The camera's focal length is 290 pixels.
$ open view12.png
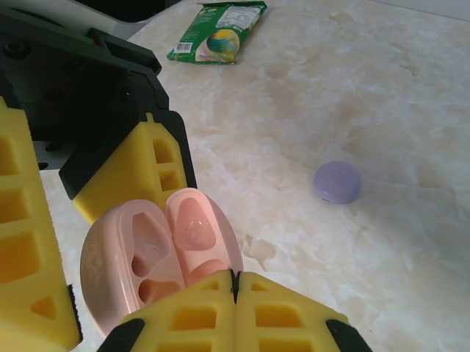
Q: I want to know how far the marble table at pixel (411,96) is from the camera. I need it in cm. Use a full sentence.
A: Along the camera's viewing axis, the marble table at pixel (411,96) is 35.8 centimeters out.
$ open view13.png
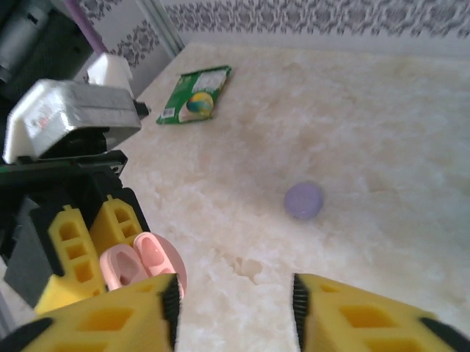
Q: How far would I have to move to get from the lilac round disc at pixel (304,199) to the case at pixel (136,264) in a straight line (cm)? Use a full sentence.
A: As the crow flies, the lilac round disc at pixel (304,199) to the case at pixel (136,264) is 25.1 centimeters.
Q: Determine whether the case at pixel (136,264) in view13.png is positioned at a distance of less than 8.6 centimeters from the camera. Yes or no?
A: no
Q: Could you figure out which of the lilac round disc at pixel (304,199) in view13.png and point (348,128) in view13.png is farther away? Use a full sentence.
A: Of the lilac round disc at pixel (304,199) in view13.png and point (348,128) in view13.png, the one farther from the camera is point (348,128) in view13.png.
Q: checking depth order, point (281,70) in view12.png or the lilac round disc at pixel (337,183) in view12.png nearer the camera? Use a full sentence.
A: Of point (281,70) in view12.png and the lilac round disc at pixel (337,183) in view12.png, the camera is closer to the lilac round disc at pixel (337,183) in view12.png.
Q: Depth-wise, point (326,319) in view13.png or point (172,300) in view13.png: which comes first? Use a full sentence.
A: Of the two, point (326,319) in view13.png and point (172,300) in view13.png, the one nearest the camera is point (326,319) in view13.png.
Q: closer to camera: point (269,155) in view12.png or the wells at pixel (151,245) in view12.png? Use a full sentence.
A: Of point (269,155) in view12.png and the wells at pixel (151,245) in view12.png, the camera is closer to the wells at pixel (151,245) in view12.png.
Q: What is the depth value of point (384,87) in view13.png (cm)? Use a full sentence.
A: The camera sees point (384,87) in view13.png at a depth of 45.0 centimeters.
